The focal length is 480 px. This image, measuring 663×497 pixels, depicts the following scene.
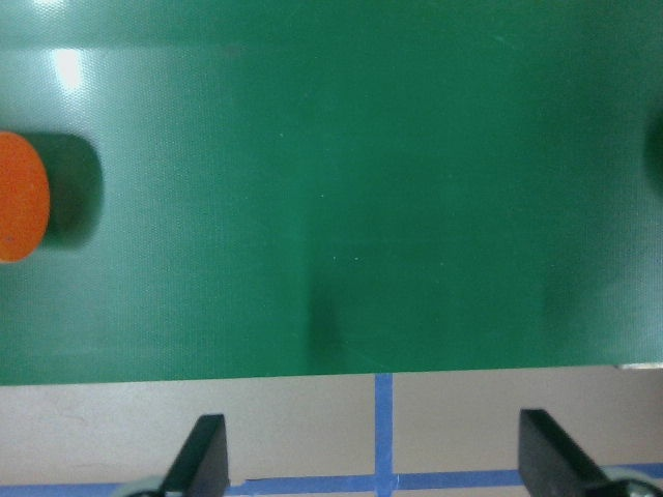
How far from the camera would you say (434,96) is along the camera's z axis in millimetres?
187

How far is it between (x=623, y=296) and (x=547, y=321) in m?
0.03

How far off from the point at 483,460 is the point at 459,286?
0.14 metres

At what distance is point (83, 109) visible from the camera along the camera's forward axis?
0.19 m

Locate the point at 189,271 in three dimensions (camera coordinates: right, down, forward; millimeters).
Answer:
(-58, 9, 193)

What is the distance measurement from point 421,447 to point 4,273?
0.23 m

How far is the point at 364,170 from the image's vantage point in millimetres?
190

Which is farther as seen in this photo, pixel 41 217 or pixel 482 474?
pixel 482 474

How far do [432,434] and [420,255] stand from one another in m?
0.13

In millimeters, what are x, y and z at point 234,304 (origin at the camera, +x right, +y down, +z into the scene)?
(-40, 23, 194)

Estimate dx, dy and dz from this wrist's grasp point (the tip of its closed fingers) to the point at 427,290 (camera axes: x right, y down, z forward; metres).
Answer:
(0.026, -0.041, 0.034)

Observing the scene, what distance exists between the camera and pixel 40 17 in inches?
7.15

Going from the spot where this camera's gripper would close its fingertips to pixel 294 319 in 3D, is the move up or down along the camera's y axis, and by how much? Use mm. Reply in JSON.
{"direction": "up", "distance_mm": 29}

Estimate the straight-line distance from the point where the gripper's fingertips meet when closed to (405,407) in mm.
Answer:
121

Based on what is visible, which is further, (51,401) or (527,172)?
(51,401)

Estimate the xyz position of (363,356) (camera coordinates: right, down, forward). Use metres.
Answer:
(0.012, 0.044, 0.196)

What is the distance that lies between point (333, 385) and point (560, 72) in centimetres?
19.0

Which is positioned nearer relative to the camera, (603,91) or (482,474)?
(603,91)

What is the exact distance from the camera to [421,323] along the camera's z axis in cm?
19.6

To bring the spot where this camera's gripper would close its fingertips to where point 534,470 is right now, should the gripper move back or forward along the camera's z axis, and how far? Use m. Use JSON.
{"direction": "back", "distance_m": 0.025}

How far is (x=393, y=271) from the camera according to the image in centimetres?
19.4

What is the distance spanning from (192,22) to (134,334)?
0.408 feet

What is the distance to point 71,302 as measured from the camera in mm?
193

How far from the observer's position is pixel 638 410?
0.28m

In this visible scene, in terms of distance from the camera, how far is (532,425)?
0.14 meters
